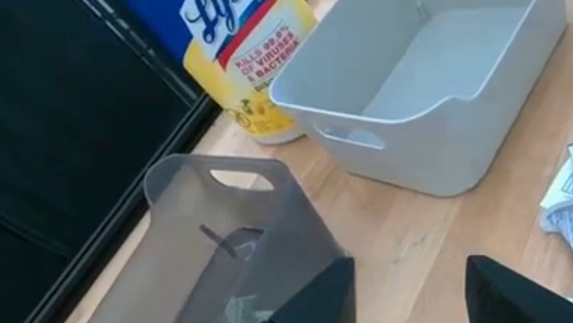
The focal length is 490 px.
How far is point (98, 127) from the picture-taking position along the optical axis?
2063mm

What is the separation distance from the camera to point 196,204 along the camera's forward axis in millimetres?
370

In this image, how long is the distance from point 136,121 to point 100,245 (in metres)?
1.80

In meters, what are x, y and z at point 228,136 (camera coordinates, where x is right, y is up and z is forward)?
(-0.054, 0.024, 0.492)

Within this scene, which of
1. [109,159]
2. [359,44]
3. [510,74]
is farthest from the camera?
[109,159]

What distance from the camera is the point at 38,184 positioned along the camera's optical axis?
6.194 feet

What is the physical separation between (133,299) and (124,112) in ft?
6.28

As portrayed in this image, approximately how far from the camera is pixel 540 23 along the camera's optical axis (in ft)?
0.95

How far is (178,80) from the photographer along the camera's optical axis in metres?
2.35

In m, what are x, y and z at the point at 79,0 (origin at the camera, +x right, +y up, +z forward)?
(-0.781, 0.612, 2.039)

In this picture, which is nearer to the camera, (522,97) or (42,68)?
(522,97)

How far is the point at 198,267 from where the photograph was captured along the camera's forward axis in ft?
1.25

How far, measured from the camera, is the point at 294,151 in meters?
0.42

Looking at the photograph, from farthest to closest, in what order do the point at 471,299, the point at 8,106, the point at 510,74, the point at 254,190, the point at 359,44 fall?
the point at 8,106 > the point at 359,44 > the point at 254,190 > the point at 510,74 > the point at 471,299

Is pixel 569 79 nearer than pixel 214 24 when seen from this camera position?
Yes

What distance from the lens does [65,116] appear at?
77.49 inches

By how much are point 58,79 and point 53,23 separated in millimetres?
204

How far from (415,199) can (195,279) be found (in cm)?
17.9

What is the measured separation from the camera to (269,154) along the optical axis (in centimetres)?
43.4

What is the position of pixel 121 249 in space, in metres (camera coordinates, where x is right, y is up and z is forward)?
(-0.148, -0.081, 0.468)

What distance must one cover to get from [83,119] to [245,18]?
182.6 cm

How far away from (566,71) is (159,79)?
7.041 ft

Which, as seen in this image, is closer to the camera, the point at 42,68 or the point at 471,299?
the point at 471,299
